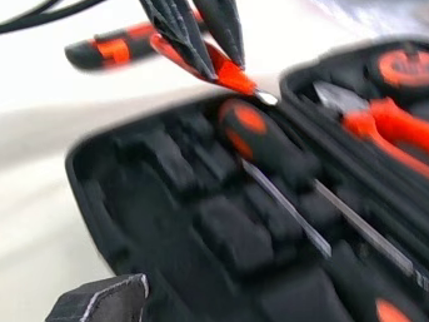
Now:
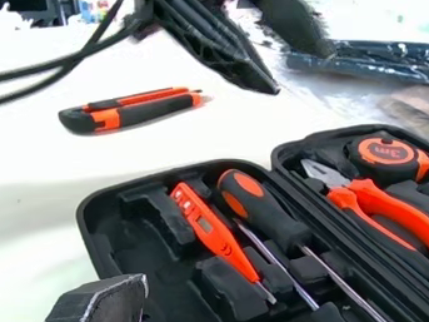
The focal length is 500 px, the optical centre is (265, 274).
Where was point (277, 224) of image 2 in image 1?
[283, 161]
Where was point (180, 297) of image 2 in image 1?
[180, 246]
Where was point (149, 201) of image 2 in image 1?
[145, 142]
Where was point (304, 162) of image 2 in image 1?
[317, 85]
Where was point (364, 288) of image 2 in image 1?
[383, 224]
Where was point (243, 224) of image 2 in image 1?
[247, 161]
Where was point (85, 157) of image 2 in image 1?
[86, 99]
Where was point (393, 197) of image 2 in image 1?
[418, 119]
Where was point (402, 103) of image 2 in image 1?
out of view
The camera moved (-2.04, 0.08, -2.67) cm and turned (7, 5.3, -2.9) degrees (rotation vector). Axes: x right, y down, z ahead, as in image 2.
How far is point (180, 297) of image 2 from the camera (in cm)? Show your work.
Same point in image 1: (180, 246)
Lens distortion: small
With the camera's turn undone = (180, 246) rotated by (-7, -5.3, 2.9) degrees = (131, 302)
Parallax in x = 131 - 180 = -49 px
Pixels from centre = 131 - 265 = -134 px
Depth = (focal length * move right - pixels from centre * move ahead) / parallax = (500 * (-2.04) - (-134) * (-2.67)) / (-49) = (-1020 - 357.78) / (-49) = -1377.78 / (-49) = 28.1 cm
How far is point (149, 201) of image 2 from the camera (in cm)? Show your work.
Same point in image 1: (145, 142)
Lens distortion: small
With the camera's turn undone = (145, 142) rotated by (-7, -5.3, 2.9) degrees = (104, 196)
Parallax in x = 104 - 149 = -45 px
Pixels from centre = 104 - 265 = -161 px
Depth = (focal length * move right - pixels from centre * move ahead) / parallax = (500 * (-2.04) - (-161) * (-2.67)) / (-45) = (-1020 - 429.87) / (-45) = -1449.87 / (-45) = 32.2 cm
